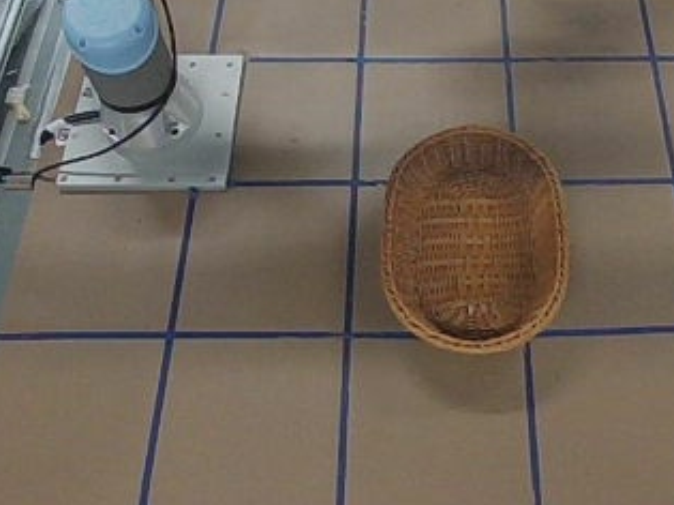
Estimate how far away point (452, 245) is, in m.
1.109
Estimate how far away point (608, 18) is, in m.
1.342
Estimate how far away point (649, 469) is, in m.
0.972
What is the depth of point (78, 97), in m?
1.249
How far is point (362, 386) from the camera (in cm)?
102.7
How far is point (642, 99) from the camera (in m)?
1.257
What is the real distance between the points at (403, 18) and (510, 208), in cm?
41.9
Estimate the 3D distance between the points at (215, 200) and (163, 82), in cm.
18.3
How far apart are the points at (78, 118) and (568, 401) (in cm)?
84.5
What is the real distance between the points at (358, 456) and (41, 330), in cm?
46.4
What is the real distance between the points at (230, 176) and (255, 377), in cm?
31.9
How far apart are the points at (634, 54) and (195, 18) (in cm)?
74.3
